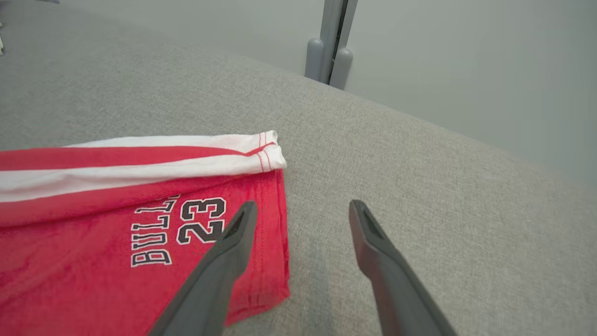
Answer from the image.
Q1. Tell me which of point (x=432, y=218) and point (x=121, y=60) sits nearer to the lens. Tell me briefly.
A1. That's point (x=432, y=218).

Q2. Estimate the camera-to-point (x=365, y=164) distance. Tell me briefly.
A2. I'd estimate 21.2cm.

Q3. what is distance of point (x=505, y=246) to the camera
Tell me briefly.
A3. About 18.7cm from the camera.

